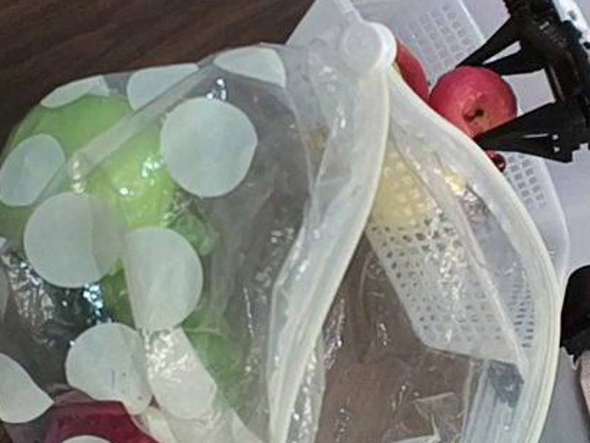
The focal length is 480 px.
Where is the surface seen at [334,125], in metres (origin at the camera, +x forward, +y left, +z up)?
(0.135, -0.011, 0.027)

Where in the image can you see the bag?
(160, 297)

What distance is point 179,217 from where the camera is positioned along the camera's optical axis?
13.5 centimetres

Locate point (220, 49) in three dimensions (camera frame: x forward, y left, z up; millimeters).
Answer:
(338, 54, 126)

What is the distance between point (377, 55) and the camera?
13.5 cm

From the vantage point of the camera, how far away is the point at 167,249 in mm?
133

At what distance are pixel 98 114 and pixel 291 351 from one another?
0.105m

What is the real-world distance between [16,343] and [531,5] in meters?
0.307

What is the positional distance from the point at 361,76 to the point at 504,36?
251 millimetres

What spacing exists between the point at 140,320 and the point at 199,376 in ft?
0.079

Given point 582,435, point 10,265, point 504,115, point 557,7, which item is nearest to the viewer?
point 10,265

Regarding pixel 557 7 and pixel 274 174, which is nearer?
pixel 274 174

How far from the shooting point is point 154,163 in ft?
0.443

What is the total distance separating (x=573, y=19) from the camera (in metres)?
0.248

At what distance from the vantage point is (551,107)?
0.299 m

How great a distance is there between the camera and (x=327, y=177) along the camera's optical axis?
0.417ft

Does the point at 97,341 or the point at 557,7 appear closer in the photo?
the point at 97,341

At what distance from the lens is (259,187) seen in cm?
13.8
